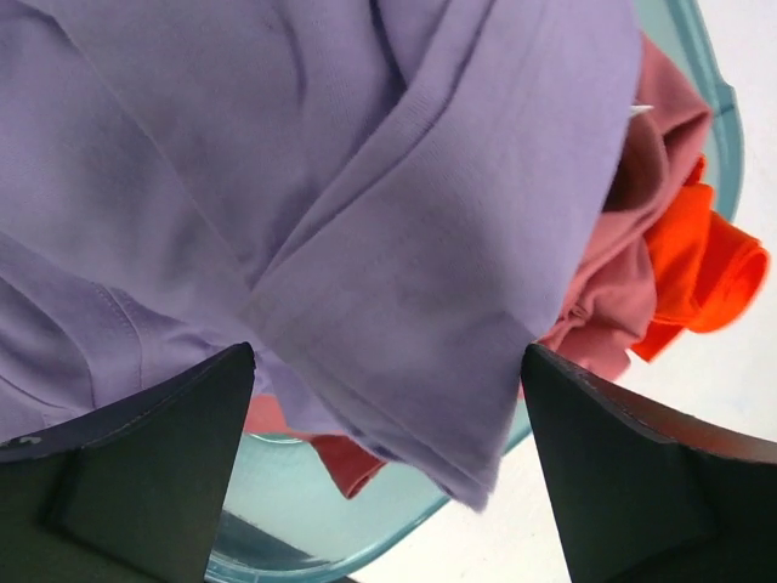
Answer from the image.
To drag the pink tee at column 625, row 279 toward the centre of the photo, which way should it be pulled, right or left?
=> left
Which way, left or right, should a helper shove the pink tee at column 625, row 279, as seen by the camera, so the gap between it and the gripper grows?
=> right
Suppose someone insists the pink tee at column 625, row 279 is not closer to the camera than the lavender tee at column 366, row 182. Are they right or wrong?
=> right
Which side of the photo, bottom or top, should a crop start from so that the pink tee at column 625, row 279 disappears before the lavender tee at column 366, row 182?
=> bottom
